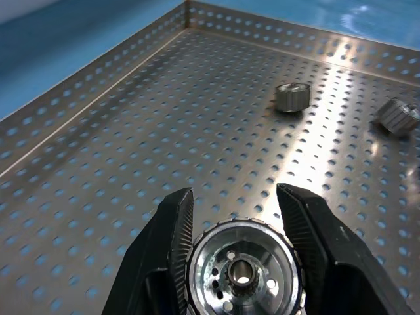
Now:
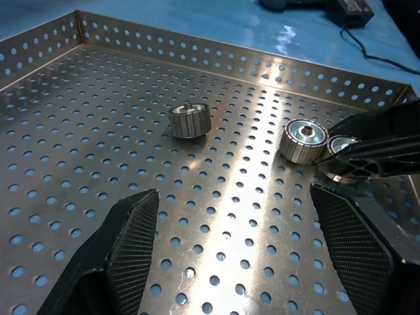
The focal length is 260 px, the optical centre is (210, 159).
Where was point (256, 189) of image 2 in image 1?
[348, 156]
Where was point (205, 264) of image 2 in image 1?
hidden
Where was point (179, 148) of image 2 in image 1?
[281, 119]
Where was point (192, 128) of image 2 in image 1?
[296, 104]
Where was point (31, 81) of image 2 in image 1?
[156, 60]
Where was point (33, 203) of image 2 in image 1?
[180, 151]
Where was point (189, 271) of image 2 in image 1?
hidden
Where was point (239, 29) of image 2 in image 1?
[322, 12]
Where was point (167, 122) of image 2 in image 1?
[268, 97]
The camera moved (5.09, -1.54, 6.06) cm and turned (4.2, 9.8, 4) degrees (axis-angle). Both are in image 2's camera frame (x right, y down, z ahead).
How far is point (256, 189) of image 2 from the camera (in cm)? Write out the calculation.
Same point in image 1: (348, 156)
Lens distortion: small
With the camera's turn undone = (348, 156) rotated by (-4.2, -9.8, -4) degrees = (295, 167)
Shift in x = 295 - 256 = 39 px
Pixels from centre = 295 - 210 = 85 px
Depth = (focal length * move right - pixels from centre * move ahead) / shift = (260 * 5.09 - 85 * 6.06) / 39 = (1323.4 - 515.1) / 39 = 808.3 / 39 = 20.7 cm
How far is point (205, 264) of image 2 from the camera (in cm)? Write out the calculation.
Same point in image 1: hidden, so can't triangulate
Depth by eye: about 15.4 cm
